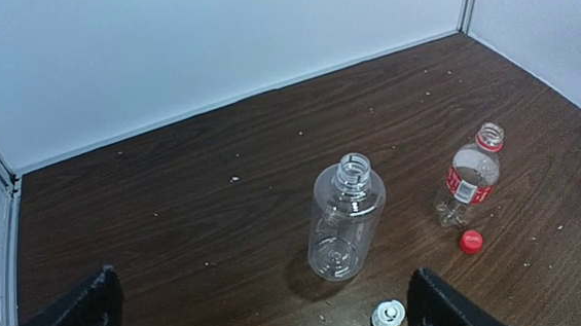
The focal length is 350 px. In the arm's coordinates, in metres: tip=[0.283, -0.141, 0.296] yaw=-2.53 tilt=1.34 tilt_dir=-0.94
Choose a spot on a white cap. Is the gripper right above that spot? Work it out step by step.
White cap: pixel (388, 318)
Going straight down, the gripper lands: below the picture
Offset right in the picture ≈ 0.111 m
Offset up in the picture ≈ 0.070 m
Picture right, in the arm's axes = (cos(yaw), sin(yaw)) = (cos(-2.53), sin(-2.53)) = (-0.819, -0.574)
Picture up, in the arm's axes = (-sin(yaw), cos(yaw)) = (0.574, -0.819)
Move = offset right * picture right + offset up * picture up = 0.111 * (-0.819, -0.574) + 0.070 * (0.574, -0.819) = (-0.051, -0.121) m
Target = tip + move = (0.283, -0.141) + (-0.051, -0.121) = (0.232, -0.262) m
Distance to move = sqrt((-0.051)^2 + (-0.121)^2) = 0.131 m
Lined up (within 0.02 m)? 0.131 >= 0.02, so no
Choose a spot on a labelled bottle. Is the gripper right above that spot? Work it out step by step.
Labelled bottle: pixel (349, 200)
Going straight down, the gripper lands: below the picture
Offset right in the picture ≈ 0.063 m
Offset up in the picture ≈ 0.140 m
Picture right, in the arm's axes = (cos(yaw), sin(yaw)) = (cos(-2.53), sin(-2.53)) = (-0.819, -0.574)
Picture up, in the arm's axes = (-sin(yaw), cos(yaw)) = (0.574, -0.819)
Move = offset right * picture right + offset up * picture up = 0.063 * (-0.819, -0.574) + 0.140 * (0.574, -0.819) = (0.029, -0.151) m
Target = tip + move = (0.283, -0.141) + (0.029, -0.151) = (0.312, -0.292) m
Distance to move = sqrt(0.029^2 + (-0.151)^2) = 0.154 m
Lined up (within 0.02 m)? 0.154 >= 0.02, so no
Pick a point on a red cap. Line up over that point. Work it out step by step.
Red cap: pixel (472, 239)
Going straight down, the gripper lands: below the picture
Offset right in the picture ≈ 0.248 m
Offset up in the picture ≈ 0.156 m
Picture right, in the arm's axes = (cos(yaw), sin(yaw)) = (cos(-2.53), sin(-2.53)) = (-0.819, -0.574)
Picture up, in the arm's axes = (-sin(yaw), cos(yaw)) = (0.574, -0.819)
Move = offset right * picture right + offset up * picture up = 0.248 * (-0.819, -0.574) + 0.156 * (0.574, -0.819) = (-0.114, -0.270) m
Target = tip + move = (0.283, -0.141) + (-0.114, -0.270) = (0.169, -0.411) m
Distance to move = sqrt((-0.114)^2 + (-0.270)^2) = 0.293 m
Lined up to begin with (within 0.02 m)? 0.293 >= 0.02, so no
